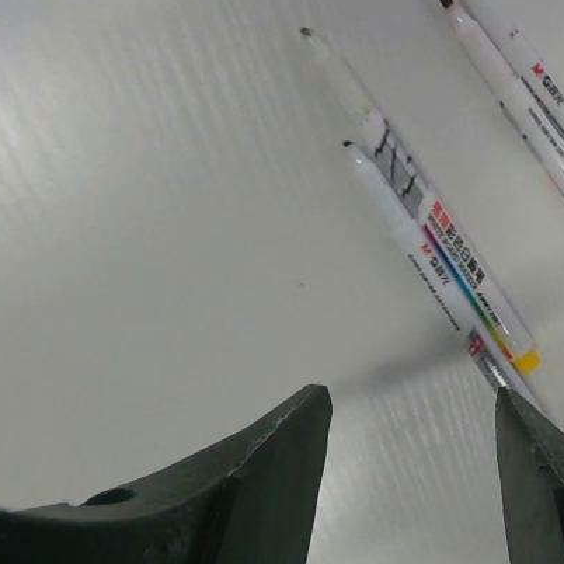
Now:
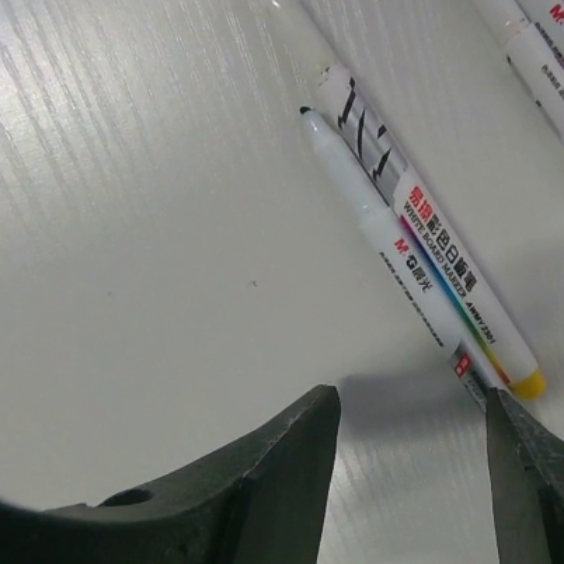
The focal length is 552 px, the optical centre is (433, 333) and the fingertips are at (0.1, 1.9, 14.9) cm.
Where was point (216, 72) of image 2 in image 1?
[275, 114]
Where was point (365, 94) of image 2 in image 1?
[395, 131]
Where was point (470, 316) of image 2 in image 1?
[480, 304]
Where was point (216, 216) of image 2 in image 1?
[272, 229]
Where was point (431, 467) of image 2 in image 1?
[440, 442]
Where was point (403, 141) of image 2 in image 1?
[422, 166]
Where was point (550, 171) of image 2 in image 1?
[534, 188]
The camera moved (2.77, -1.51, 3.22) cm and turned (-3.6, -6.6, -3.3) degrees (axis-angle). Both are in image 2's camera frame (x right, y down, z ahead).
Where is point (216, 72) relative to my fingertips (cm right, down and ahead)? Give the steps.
In image 1: (275, 114)
Lens distortion: small
Without the rotation = (275, 114) rotated by (3.6, 6.6, 3.3) degrees = (352, 72)
Shift in x = 352 − 216 = 136 px
Pixels from centre = 352 − 433 = -81 px
Depth = (focal length × move right − pixels from centre × move ahead) ÷ shift = (552 × 2.77 − (-81) × 3.22) ÷ 136 = (1529.04 − (-260.82)) ÷ 136 = 1789.86 ÷ 136 = 13.2 cm
Right of the camera = (x − centre x) × depth ÷ focal length = (216 − 433) × 13.2 ÷ 552 = -5.2 cm
Down from the camera = (y − centre y) × depth ÷ focal length = (72 − 333) × 13.2 ÷ 552 = -6.2 cm
Offset = (right, down, depth) − fingertips = (-5.2, -6.2, 13.2) − (0.1, 1.9, 14.9) = (-5.3, -8.1, -1.7) cm
Is that point where the fingertips would close? no
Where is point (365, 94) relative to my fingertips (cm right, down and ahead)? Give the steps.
In image 1: (395, 131)
Lens distortion: small
Without the rotation = (395, 131) rotated by (3.6, 6.6, 3.3) degrees = (472, 91)
Shift in x = 472 − 365 = 107 px
Pixels from centre = 472 − 433 = 39 px
Depth = (focal length × move right − pixels from centre × move ahead) ÷ shift = (552 × 2.77 − 39 × 3.22) ÷ 107 = (1529.04 − 125.58) ÷ 107 = 1403.46 ÷ 107 = 13.1 cm
Right of the camera = (x − centre x) × depth ÷ focal length = (365 − 433) × 13.1 ÷ 552 = -1.6 cm
Down from the camera = (y − centre y) × depth ÷ focal length = (94 − 333) × 13.1 ÷ 552 = -5.7 cm
Offset = (right, down, depth) − fingertips = (-1.6, -5.7, 13.1) − (0.1, 1.9, 14.9) = (-1.7, -7.6, -1.8) cm
Is that point where the fingertips would close? no
